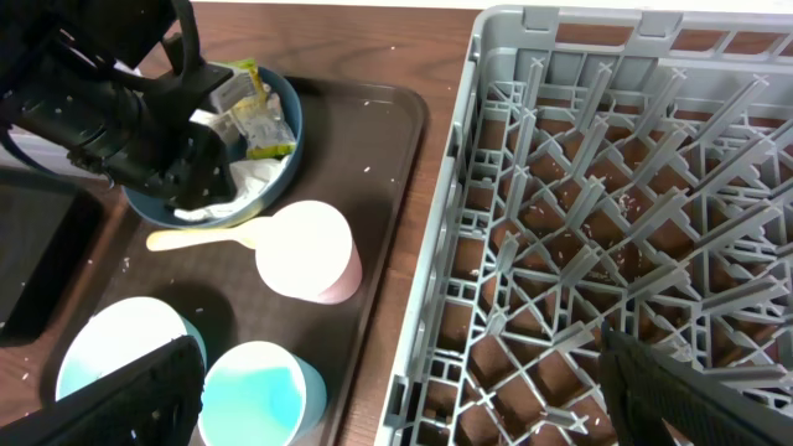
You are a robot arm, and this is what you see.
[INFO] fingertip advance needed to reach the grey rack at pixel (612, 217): 253 mm
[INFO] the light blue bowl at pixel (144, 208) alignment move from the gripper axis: left: 239 mm, down: 76 mm
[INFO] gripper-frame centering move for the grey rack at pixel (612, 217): right: 193 mm, down: 73 mm
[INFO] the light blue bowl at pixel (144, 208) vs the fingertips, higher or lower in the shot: higher
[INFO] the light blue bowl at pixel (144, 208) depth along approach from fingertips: 278 mm
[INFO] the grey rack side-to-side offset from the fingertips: right: 193 mm
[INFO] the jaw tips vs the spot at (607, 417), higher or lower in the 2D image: higher
